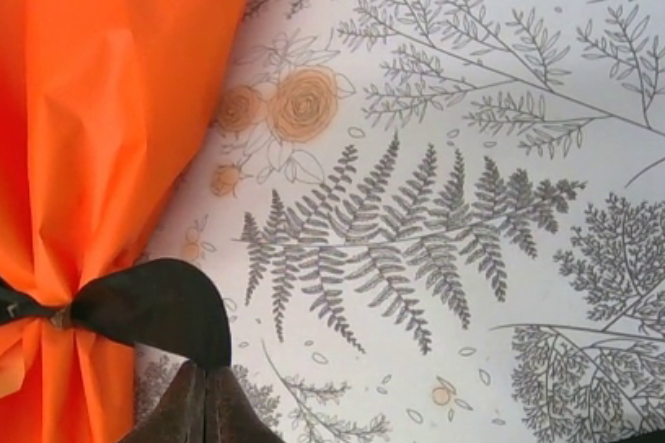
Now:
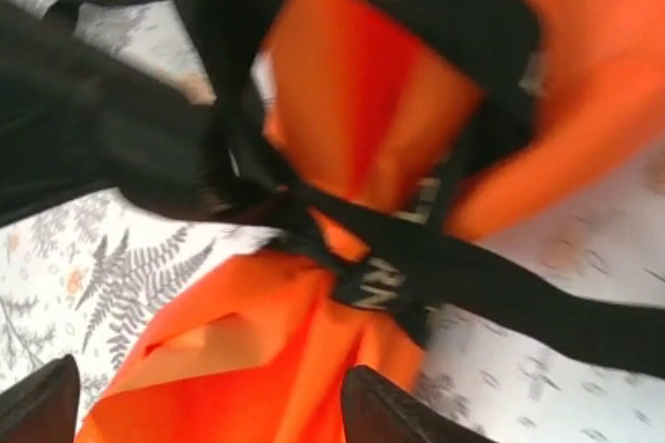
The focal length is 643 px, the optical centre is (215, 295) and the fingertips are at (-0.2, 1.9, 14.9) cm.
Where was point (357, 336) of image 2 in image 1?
[73, 349]
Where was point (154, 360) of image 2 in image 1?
out of view
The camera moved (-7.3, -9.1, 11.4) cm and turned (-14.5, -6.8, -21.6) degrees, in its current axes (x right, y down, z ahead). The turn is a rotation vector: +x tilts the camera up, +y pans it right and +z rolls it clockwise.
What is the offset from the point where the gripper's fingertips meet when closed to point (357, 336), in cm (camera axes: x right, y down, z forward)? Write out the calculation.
Same point in image 1: (73, 349)
Lens distortion: small
With the camera's turn undone = (73, 349) rotated by (14.5, 6.8, 21.6) degrees = (169, 147)
Shift in y = 147 − 336 = -189 px
Pixels from centre = 147 − 295 = -148 px
Depth = (focal length × move down − pixels from centre × move ahead) ÷ shift = (643 × (-9.1) − (-148) × 11.4) ÷ (-189) = (-5851.3 − (-1687.2)) ÷ (-189) = -4164.1 ÷ (-189) = 22.0 cm
Right of the camera = (x − centre x) × depth ÷ focal length = (357 − 215) × 22.0 ÷ 643 = 4.9 cm
Down from the camera = (y − centre y) × depth ÷ focal length = (336 − 295) × 22.0 ÷ 643 = 1.4 cm
Offset = (right, down, depth) − fingertips = (4.9, 1.4, 22.0) − (-0.2, 1.9, 14.9) = (5.1, -0.5, 7.1) cm
Between the fingers? no
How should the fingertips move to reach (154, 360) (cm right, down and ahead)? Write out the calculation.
Same point in image 1: out of view, so can't triangulate
Estimated depth ≈ 21.5 cm
Right of the camera = (x − centre x) × depth ÷ focal length = (154 − 215) × 21.5 ÷ 643 = -2.0 cm
Down from the camera = (y − centre y) × depth ÷ focal length = (360 − 295) × 21.5 ÷ 643 = 2.2 cm
Offset = (right, down, depth) − fingertips = (-2.0, 2.2, 21.5) − (-0.2, 1.9, 14.9) = (-1.8, 0.3, 6.6) cm
Between the fingers? no
